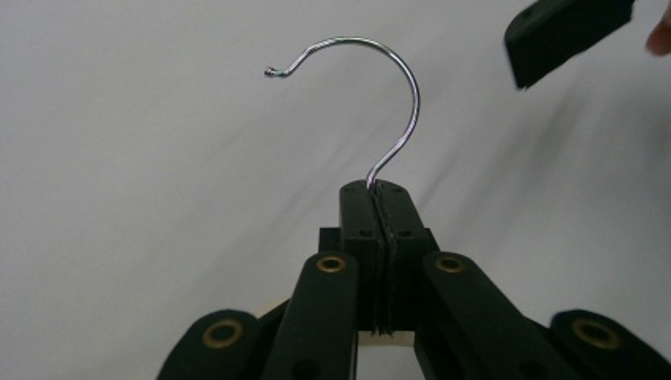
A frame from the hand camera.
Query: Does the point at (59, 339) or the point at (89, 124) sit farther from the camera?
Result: The point at (89, 124)
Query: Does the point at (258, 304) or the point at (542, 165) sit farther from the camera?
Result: The point at (542, 165)
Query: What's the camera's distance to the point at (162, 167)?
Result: Around 17.9 cm
